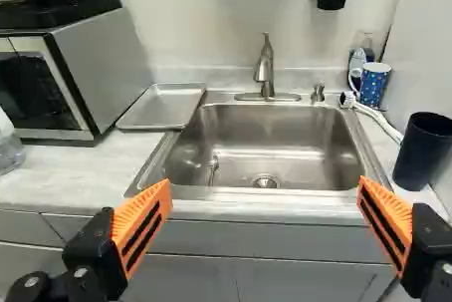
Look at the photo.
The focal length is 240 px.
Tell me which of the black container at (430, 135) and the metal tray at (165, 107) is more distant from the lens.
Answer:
metal tray
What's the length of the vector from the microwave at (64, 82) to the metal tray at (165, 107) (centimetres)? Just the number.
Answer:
33.7
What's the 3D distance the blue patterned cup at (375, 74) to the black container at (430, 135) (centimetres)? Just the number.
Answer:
38.1
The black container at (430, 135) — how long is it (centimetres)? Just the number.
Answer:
18.3
